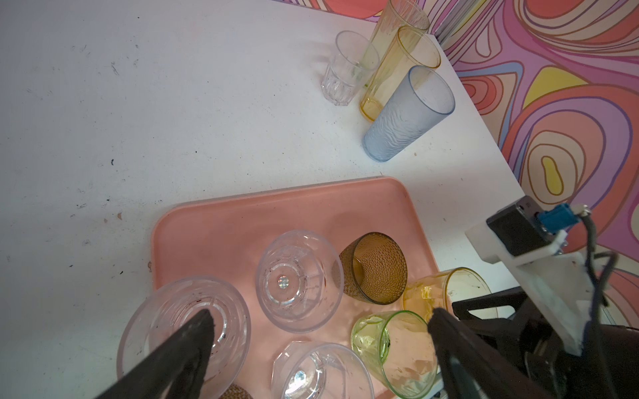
The distance separating the surface at (66,336) and the surface at (538,226) is roughly 39.6cm.
Seen from the camera, the surface at (483,303) lies at a depth of 22.4cm.
The depth of the surface at (66,336) is 20.3cm.
A straight line from the surface at (483,303) to the surface at (463,133) would be 46.5cm long.
The surface at (86,362) lies at a distance from the surface at (216,220) of about 15.8cm.
The distance from the camera to the surface at (137,124) is 29.1cm.
Judging by eye, the surface at (538,226) is 15.2cm from the camera.
From where the picture was taken, the surface at (463,133) is about 56.5cm away.
